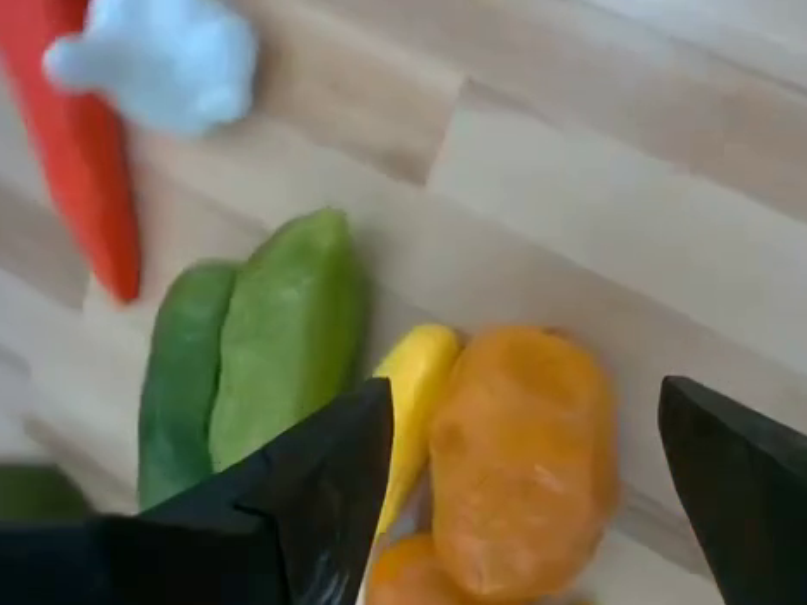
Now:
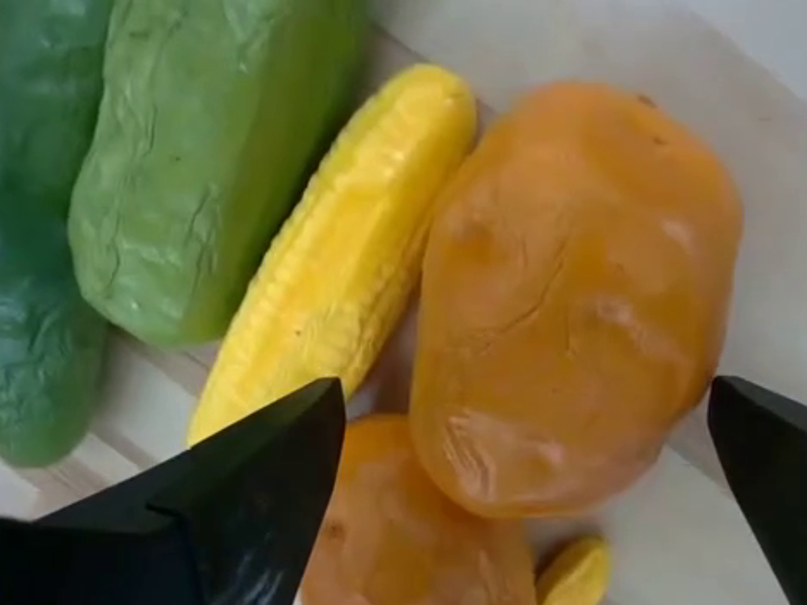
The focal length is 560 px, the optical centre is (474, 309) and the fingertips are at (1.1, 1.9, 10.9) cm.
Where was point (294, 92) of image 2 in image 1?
[326, 350]
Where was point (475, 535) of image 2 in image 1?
out of view
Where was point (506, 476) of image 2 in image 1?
[494, 575]
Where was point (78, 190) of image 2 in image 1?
[213, 421]
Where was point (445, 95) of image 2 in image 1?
[434, 341]
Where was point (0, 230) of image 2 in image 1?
[171, 448]
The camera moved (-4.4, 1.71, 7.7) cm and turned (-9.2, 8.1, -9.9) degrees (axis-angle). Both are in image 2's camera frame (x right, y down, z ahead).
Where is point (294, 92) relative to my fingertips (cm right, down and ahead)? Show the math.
Match in image 1: (326, 350)
Lens distortion: small
With the camera's turn undone = (326, 350) rotated by (9.2, -8.1, 9.9) degrees = (239, 225)
Shift in y = 225 - 92 = 133 px
Pixels from centre = 225 - 309 = -84 px
Depth = (focal length × move down - pixels from centre × move ahead) / shift = (560 × 1.71 - (-84) × 7.7) / 133 = (957.6 - (-646.8)) / 133 = 1604.4 / 133 = 12.1 cm
Right of the camera = (x - centre x) × depth / focal length = (294 - 474) × 12.1 / 560 = -3.9 cm
Down from the camera = (y - centre y) × depth / focal length = (92 - 309) × 12.1 / 560 = -4.7 cm
From the fingertips = (right, down, depth) - fingertips = (-3.9, -4.7, 12.1) - (1.1, 1.9, 10.9) = (-5.0, -6.6, 1.2) cm
Would closing now pinch that exact spot? no
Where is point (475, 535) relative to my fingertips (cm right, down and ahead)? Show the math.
Match in image 1: out of view, so can't triangulate
Estimated depth ≈ 13.9 cm
Right of the camera = (x - centre x) × depth / focal length = (475 - 474) × 13.9 / 560 = 0.0 cm
Down from the camera = (y - centre y) × depth / focal length = (535 - 309) × 13.9 / 560 = 5.6 cm
From the fingertips = (right, down, depth) - fingertips = (0.0, 5.6, 13.9) - (1.1, 1.9, 10.9) = (-1.1, 3.7, 3.0) cm
Would closing now pinch that exact spot? no
